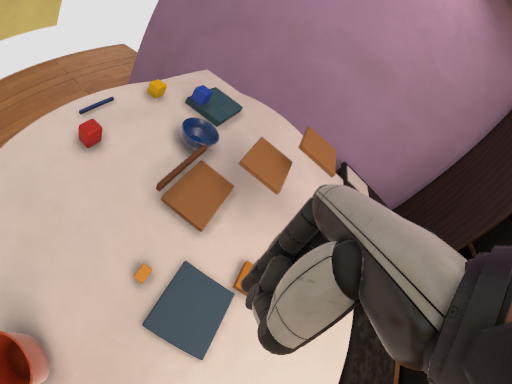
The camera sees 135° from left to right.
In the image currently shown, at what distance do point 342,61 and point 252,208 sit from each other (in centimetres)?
113.6

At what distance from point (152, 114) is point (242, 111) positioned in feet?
1.425

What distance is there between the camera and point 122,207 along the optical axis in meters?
0.397

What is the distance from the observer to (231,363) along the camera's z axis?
0.331 m

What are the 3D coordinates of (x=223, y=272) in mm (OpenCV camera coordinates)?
(-71, 177, 450)

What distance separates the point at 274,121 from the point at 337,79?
579mm

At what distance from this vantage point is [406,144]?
1.243 m

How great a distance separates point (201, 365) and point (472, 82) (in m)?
1.927

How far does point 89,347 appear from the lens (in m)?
0.213

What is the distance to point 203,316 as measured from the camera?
0.360 meters

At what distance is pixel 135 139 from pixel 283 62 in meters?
1.134

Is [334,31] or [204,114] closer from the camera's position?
[204,114]

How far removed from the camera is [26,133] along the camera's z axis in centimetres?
30.6

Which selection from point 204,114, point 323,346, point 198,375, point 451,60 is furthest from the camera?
point 451,60

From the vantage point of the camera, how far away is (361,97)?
3.930 feet

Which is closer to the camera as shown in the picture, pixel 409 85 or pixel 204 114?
pixel 204 114

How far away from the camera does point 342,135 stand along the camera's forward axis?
139.3cm

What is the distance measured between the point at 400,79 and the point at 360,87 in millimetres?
284

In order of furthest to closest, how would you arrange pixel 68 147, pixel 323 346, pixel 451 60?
pixel 451 60 → pixel 323 346 → pixel 68 147

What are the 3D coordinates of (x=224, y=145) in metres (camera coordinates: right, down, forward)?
(-0.105, -0.155, 0.708)

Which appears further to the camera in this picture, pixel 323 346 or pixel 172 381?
pixel 323 346

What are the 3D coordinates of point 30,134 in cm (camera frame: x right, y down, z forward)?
(-55.9, -14.3, 31.4)

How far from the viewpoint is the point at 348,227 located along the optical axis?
0.105 meters
